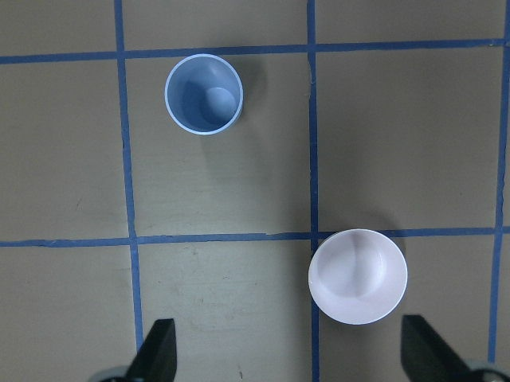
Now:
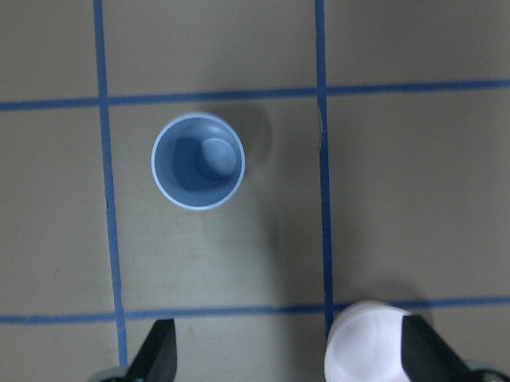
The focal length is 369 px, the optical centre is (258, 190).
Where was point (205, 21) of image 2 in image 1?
out of view
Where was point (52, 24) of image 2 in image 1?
out of view
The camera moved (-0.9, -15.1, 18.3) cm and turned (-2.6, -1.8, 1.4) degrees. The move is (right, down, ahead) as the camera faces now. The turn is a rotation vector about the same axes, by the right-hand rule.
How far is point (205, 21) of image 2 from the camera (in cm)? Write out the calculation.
In image 1: out of view, so can't triangulate
Depth ≈ 38.2 cm
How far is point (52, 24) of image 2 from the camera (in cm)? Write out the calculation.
In image 1: out of view, so can't triangulate
Depth ≈ 38.4 cm
